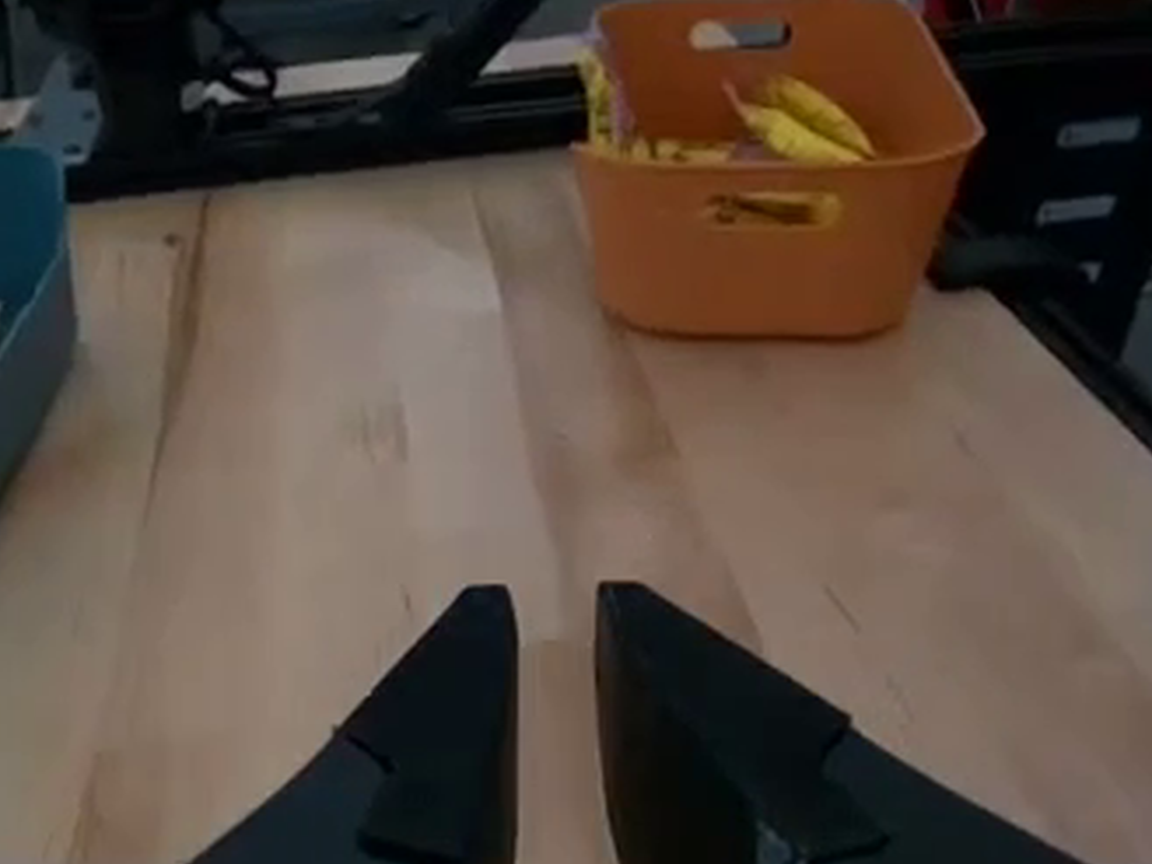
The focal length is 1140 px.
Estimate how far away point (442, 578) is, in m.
0.35
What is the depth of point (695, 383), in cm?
42.5
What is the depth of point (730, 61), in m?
0.53
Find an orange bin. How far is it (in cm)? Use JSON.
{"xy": [796, 267], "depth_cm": 41.2}
